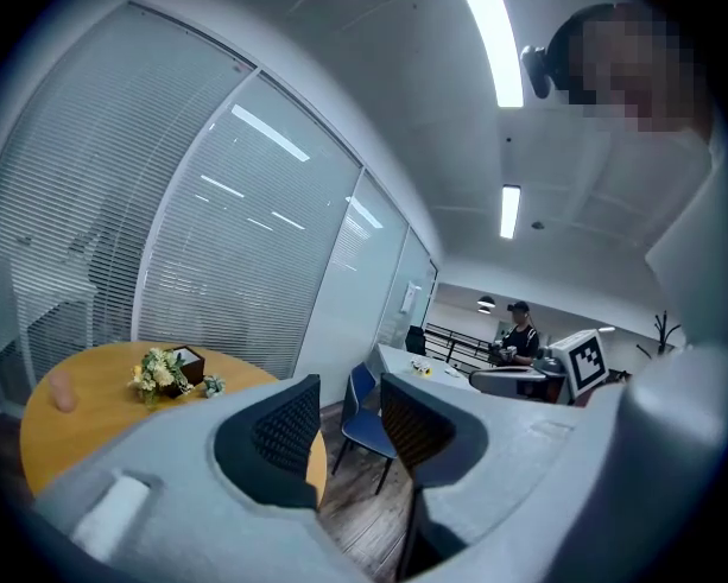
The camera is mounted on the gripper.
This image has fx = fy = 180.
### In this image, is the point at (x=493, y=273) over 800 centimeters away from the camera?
No.

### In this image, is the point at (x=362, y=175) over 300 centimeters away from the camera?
No.

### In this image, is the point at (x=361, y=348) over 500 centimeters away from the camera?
No.

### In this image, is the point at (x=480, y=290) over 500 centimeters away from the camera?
No.

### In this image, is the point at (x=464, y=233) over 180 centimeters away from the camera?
Yes.

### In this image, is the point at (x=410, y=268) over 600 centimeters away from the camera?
No.

